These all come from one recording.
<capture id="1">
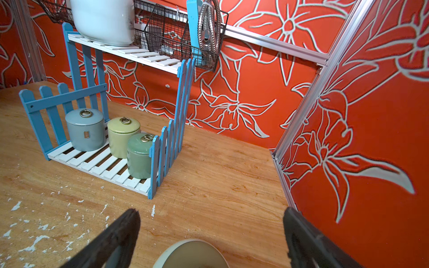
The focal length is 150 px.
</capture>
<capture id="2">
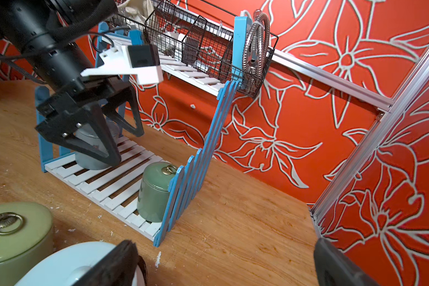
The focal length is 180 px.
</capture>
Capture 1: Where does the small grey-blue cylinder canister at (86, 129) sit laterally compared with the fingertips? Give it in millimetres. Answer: left: 316 mm
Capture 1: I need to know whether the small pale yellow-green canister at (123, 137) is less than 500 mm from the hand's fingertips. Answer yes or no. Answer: yes
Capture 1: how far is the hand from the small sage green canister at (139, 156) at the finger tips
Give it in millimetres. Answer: 301 mm
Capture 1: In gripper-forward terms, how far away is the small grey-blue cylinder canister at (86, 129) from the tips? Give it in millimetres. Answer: 274 mm
